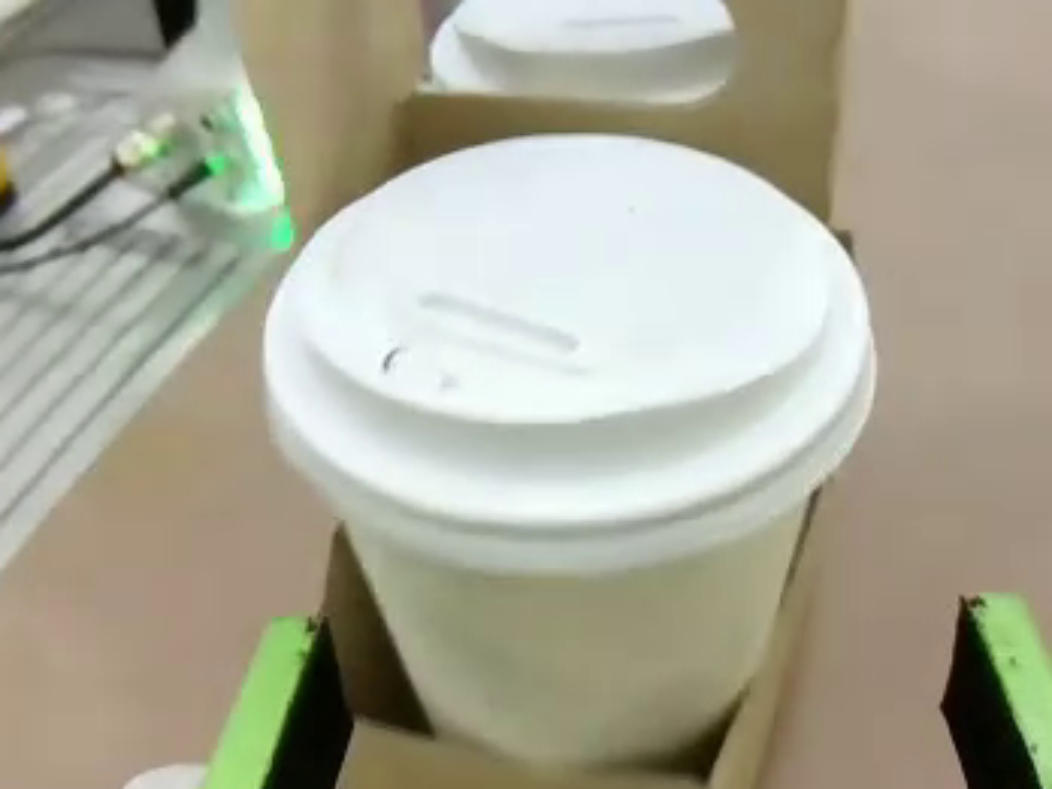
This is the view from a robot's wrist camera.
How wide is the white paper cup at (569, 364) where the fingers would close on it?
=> 8.2 cm or so.
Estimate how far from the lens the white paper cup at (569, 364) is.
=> The camera is 13.4 cm from the white paper cup at (569, 364).
